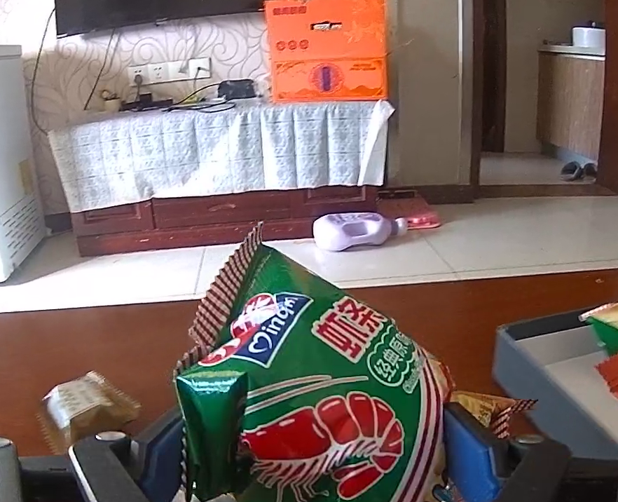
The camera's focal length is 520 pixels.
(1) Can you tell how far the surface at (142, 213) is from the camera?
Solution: 1.86 m
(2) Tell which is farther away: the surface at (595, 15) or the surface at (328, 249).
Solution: the surface at (595, 15)
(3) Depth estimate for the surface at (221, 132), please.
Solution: 1.76 m
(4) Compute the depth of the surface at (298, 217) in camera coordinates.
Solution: 1.92 m
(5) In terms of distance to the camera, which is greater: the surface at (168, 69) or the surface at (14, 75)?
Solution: the surface at (168, 69)
